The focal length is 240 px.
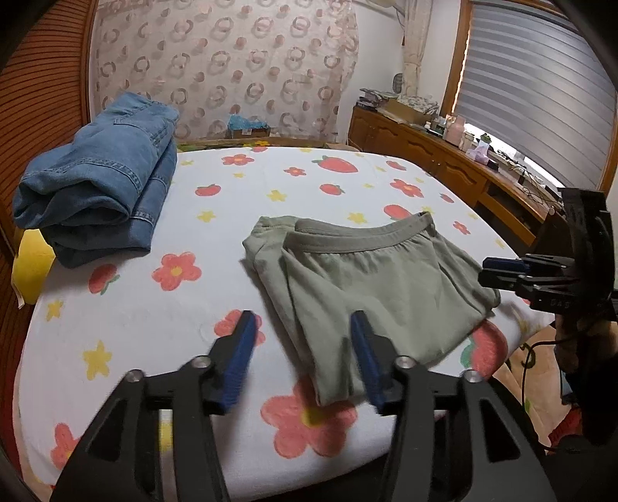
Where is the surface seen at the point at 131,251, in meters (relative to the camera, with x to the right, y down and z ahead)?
(-0.167, -0.009, 0.190)

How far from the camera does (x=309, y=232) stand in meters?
0.188

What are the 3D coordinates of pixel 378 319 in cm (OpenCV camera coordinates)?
(5.2, 4.1, 15.6)

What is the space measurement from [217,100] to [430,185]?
1.862 m

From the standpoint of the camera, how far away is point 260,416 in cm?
11.7

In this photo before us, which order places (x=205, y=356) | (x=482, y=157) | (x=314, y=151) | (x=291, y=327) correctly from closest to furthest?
1. (x=205, y=356)
2. (x=291, y=327)
3. (x=314, y=151)
4. (x=482, y=157)

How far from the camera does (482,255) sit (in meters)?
0.286

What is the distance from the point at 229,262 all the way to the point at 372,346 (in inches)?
5.91

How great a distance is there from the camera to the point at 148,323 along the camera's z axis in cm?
14.4

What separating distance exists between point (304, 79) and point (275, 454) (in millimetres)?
2258

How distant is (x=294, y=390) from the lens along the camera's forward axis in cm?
13.3

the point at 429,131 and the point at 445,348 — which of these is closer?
the point at 445,348

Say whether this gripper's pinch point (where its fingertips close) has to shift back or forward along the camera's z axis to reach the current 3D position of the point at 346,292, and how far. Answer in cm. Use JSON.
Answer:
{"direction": "forward", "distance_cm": 3.8}

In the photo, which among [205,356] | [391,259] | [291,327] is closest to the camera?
[205,356]

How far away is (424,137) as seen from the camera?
136.2cm

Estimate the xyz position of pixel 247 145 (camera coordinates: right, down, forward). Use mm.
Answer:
(-313, -657, 1229)

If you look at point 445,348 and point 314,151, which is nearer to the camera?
point 445,348

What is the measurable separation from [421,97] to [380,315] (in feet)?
7.689

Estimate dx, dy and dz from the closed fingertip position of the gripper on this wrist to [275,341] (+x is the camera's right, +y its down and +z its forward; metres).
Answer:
(-0.018, 0.021, 0.026)

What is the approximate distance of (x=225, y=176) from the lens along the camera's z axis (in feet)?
1.054

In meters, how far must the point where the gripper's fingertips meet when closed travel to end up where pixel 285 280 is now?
0.046

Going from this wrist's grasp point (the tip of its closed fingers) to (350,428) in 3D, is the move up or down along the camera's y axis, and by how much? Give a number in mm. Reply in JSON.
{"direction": "down", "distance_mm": 67}

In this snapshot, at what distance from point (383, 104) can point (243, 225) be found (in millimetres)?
2100

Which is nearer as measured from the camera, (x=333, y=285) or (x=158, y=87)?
(x=333, y=285)

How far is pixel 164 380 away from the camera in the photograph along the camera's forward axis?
6.7 centimetres

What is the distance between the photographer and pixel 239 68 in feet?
4.642

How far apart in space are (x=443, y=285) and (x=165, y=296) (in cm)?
24.7
